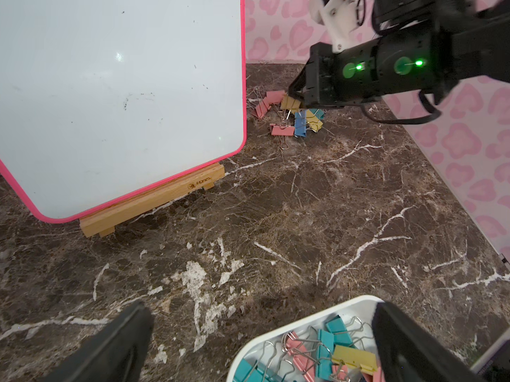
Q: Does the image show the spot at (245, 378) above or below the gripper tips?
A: In the image, the spot at (245, 378) is below the gripper tips.
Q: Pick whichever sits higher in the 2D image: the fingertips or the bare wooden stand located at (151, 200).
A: In the 2D image, the bare wooden stand located at (151, 200) appears higher than the fingertips.
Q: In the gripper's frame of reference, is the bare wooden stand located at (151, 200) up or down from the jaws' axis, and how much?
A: It's 7.3 centimetres down.
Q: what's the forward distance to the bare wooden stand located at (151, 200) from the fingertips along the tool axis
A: Around 20.0 centimetres to go.
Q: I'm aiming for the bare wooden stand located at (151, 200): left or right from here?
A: Left, I think.
